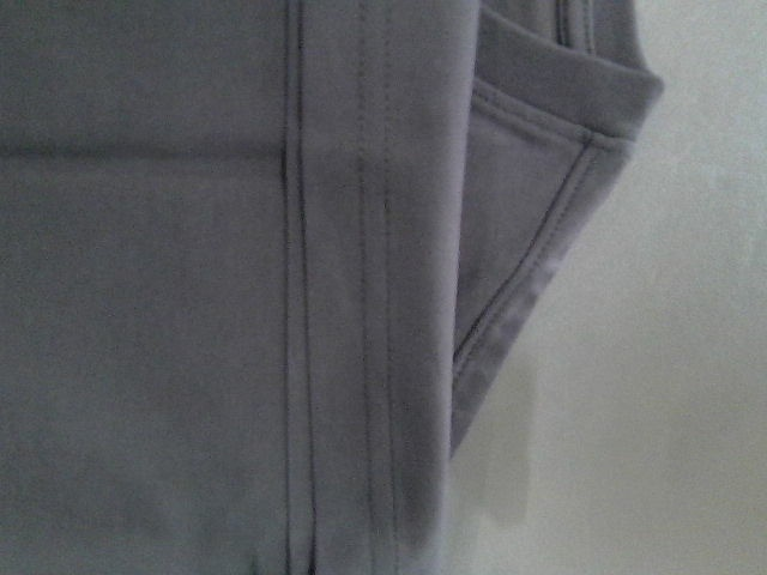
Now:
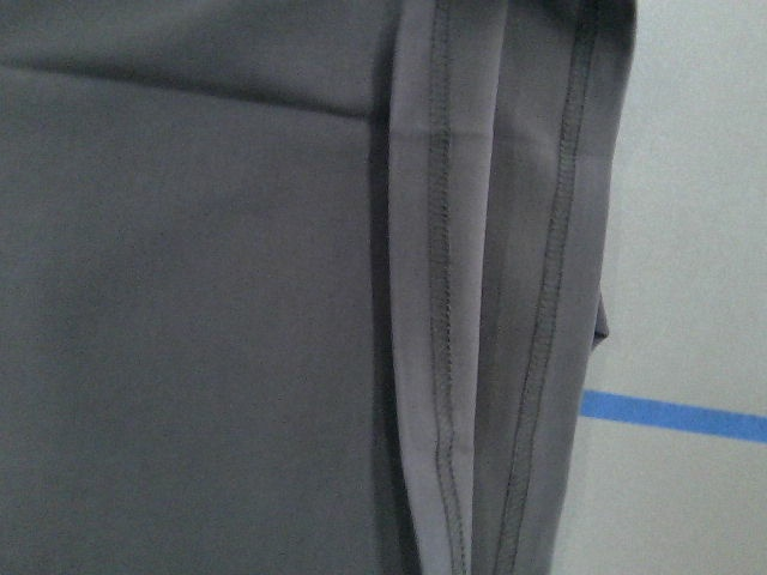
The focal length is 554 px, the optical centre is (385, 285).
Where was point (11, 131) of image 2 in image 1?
out of view
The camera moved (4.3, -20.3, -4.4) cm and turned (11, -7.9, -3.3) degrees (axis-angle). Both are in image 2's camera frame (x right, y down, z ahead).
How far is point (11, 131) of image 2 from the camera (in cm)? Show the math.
In image 1: out of view, so can't triangulate
Estimated depth ≈ 19.2 cm
